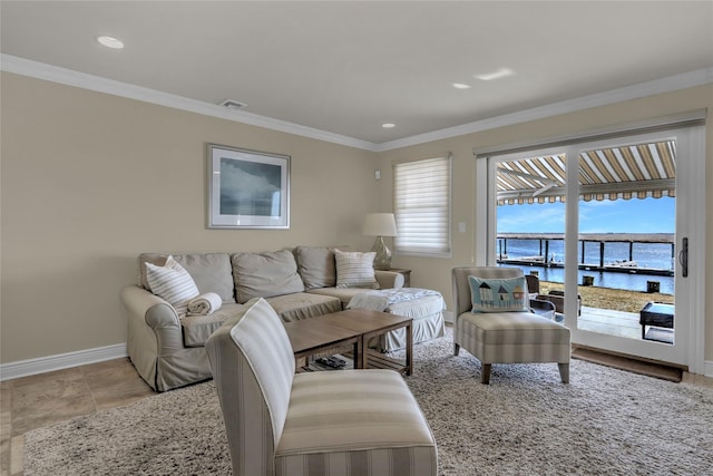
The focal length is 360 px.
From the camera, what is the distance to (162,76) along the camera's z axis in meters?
3.00

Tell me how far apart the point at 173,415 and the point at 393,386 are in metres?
1.45

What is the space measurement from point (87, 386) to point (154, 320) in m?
0.84

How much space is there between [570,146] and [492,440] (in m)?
2.94

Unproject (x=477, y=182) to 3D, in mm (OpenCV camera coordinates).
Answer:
(1423, -656, 4273)

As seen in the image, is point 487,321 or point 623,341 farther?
point 623,341

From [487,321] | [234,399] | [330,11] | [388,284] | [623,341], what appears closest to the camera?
[234,399]

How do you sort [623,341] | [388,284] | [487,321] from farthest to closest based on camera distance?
[388,284]
[623,341]
[487,321]

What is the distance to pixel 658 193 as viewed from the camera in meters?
3.15

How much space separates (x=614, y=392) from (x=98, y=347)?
4070mm

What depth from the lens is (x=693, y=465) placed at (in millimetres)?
1751

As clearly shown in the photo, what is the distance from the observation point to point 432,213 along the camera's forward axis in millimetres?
4750

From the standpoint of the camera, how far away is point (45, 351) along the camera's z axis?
9.48 feet

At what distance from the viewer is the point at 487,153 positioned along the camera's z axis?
4.11 metres

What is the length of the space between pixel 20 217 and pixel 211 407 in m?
2.09

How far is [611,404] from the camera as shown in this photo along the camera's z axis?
93.2 inches

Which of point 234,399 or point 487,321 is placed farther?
point 487,321

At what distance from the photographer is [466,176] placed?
14.3 ft

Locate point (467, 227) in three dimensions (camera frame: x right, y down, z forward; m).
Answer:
(1.34, -0.12, 4.38)

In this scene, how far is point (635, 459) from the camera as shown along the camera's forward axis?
178cm

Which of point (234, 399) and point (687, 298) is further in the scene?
point (687, 298)

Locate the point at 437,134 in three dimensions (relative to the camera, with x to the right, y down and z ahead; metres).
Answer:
(1.03, -1.32, 4.64)

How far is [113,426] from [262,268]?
1870 mm
